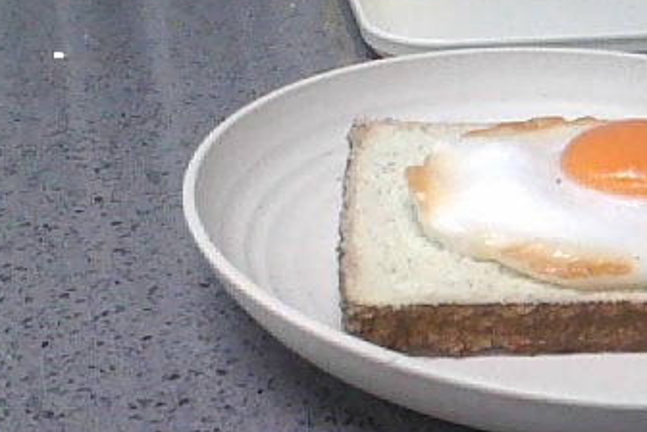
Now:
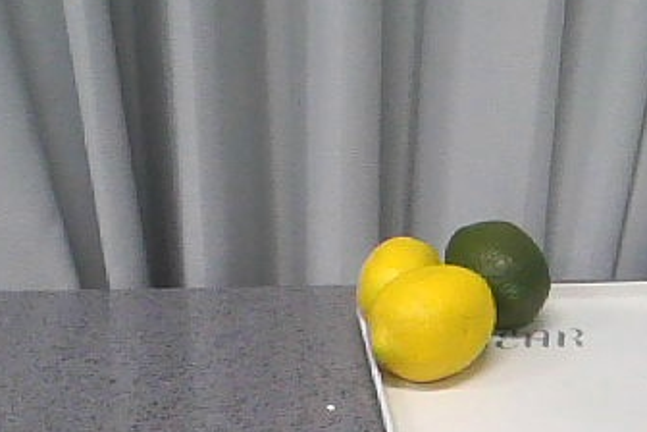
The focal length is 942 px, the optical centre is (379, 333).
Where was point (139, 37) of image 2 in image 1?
out of view
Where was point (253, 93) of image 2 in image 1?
out of view
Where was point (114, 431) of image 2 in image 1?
[55, 21]
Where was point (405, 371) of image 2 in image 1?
out of view
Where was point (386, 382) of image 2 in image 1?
out of view
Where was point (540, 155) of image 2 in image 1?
out of view
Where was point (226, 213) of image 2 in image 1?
out of view
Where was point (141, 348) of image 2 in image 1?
out of view
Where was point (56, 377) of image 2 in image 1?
out of view
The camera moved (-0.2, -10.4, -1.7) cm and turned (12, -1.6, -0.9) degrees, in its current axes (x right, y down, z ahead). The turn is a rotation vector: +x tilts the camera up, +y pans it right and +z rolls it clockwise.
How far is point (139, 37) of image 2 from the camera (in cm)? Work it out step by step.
Same point in image 1: out of view, so can't triangulate
Depth ≈ 67.4 cm
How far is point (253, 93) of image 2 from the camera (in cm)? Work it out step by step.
Same point in image 1: out of view, so can't triangulate
Depth ≈ 70.6 cm
